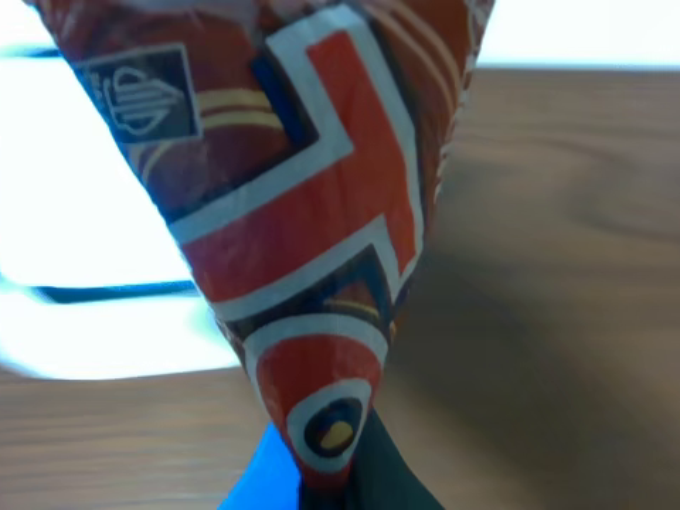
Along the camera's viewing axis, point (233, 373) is 205 mm out.
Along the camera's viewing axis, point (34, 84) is 220 mm out.
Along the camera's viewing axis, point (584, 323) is 247 mm out.
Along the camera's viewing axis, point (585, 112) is 284 mm out.
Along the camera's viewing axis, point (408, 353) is 224 mm out.
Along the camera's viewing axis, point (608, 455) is 231 mm out.
